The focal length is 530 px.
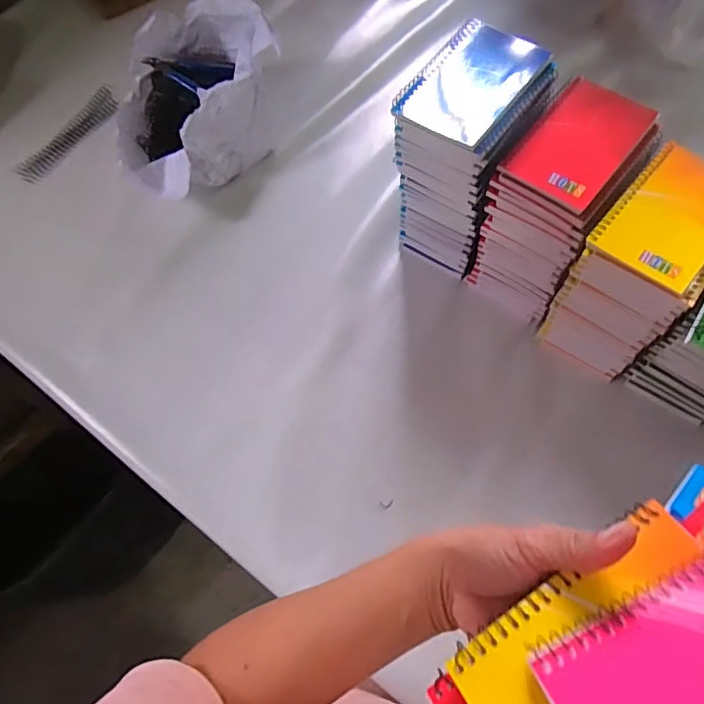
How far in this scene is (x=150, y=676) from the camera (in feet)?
0.989

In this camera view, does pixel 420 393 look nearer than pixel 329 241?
Yes

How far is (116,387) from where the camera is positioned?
23.01 inches

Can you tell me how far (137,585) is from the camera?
3.999ft

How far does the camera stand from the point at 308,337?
22.63 inches

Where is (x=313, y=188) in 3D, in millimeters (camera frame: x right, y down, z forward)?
(-46, -203, 653)

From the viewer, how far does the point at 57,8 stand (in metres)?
0.758

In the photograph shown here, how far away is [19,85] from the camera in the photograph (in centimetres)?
75.0

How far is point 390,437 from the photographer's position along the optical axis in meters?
0.531

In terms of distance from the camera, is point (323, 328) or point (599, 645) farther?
point (323, 328)

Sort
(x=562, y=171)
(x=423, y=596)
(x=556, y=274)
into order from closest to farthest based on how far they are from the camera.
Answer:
(x=423, y=596) < (x=562, y=171) < (x=556, y=274)

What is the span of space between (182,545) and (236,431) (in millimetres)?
871

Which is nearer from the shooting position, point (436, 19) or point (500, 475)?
point (500, 475)

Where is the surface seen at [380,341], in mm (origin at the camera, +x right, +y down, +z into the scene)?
(32, -11, 569)

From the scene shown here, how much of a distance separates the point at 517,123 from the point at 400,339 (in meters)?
0.242

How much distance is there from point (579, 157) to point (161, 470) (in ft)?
1.562

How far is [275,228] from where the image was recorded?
0.639 metres

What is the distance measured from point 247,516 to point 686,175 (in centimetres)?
48.2

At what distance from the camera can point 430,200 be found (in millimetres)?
519

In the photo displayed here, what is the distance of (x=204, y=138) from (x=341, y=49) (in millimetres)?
278

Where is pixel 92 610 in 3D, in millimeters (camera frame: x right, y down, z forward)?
(-531, 532, 1143)

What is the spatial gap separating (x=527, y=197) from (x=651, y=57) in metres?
0.458

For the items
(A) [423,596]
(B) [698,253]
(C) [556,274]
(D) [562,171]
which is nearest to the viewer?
(A) [423,596]
